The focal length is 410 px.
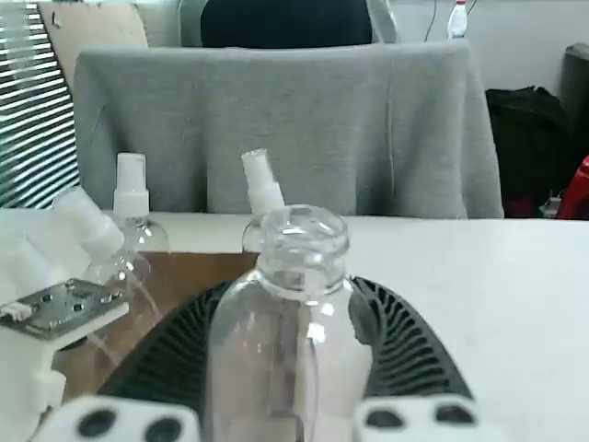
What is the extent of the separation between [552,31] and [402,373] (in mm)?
2575

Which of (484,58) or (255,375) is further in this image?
(484,58)

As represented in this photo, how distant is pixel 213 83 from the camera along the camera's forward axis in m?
0.473

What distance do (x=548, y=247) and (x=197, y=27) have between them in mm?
718

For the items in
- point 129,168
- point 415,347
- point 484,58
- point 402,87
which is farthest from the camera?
point 484,58

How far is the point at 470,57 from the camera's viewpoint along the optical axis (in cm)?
46.9

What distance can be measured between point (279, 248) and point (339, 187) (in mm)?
422

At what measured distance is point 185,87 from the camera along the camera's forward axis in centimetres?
48.4

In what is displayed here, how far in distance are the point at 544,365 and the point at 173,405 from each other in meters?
0.330

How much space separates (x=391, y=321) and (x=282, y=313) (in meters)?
0.027

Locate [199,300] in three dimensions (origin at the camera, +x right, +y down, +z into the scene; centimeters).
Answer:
(-2.7, 2.1, 10.8)

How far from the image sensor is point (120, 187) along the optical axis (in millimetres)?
283

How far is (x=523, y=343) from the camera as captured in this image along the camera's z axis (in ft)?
1.120

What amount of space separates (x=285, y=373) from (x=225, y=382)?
0.015m

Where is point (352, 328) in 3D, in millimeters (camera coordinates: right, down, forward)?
(13, 27, 103)

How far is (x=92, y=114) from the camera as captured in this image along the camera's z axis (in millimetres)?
538

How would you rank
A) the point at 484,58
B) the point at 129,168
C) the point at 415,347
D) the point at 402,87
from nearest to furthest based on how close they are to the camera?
the point at 415,347, the point at 129,168, the point at 402,87, the point at 484,58

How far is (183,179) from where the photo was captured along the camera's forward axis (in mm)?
554

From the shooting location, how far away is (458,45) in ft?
1.524

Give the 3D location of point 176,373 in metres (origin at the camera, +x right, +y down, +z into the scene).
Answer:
(-0.026, 0.032, 0.087)

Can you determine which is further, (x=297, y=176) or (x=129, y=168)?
(x=297, y=176)

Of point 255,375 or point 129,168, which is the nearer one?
point 255,375

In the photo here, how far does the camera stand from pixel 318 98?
46.7 cm
